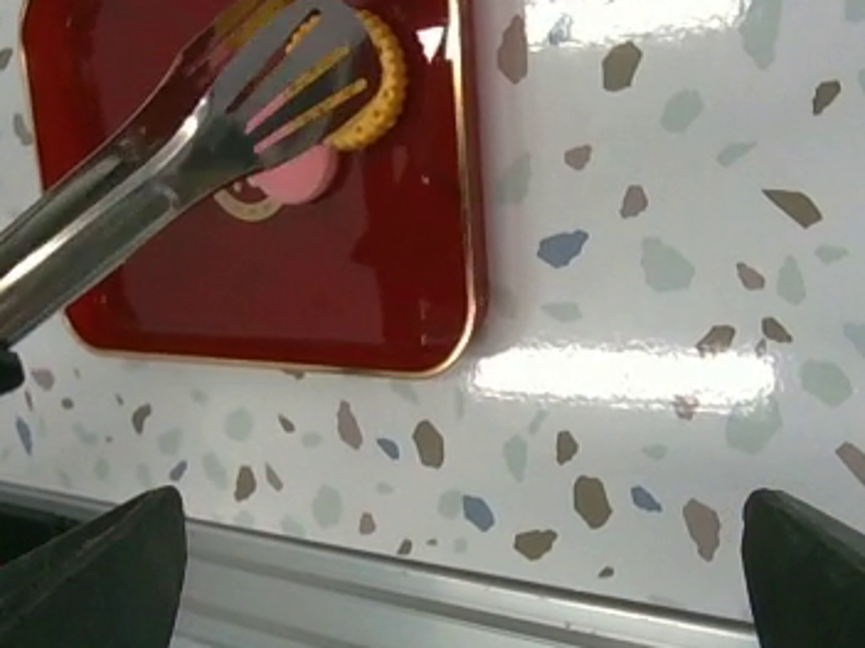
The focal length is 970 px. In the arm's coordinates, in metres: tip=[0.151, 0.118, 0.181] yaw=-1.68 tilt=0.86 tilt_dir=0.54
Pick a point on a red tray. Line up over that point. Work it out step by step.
Red tray: pixel (365, 277)
Where the gripper would land: (799, 349)
Error right in the image ≈ -0.164 m
Error up in the image ≈ 0.011 m
Image right, in the arm's axes = (cos(yaw), sin(yaw)) = (cos(-1.68), sin(-1.68)) = (-0.109, -0.994)
Image up, in the arm's axes = (-sin(yaw), cos(yaw)) = (0.994, -0.109)
Move = error right × image right + error up × image up = -0.164 × (-0.109, -0.994) + 0.011 × (0.994, -0.109) = (0.029, 0.162) m
Target = tip + move = (0.151, 0.118) + (0.029, 0.162) = (0.180, 0.280) m
Length of the move = √(0.029² + 0.162²) = 0.165 m
Lined up before the move (within 0.02 m)? 0.165 ≥ 0.02, so no
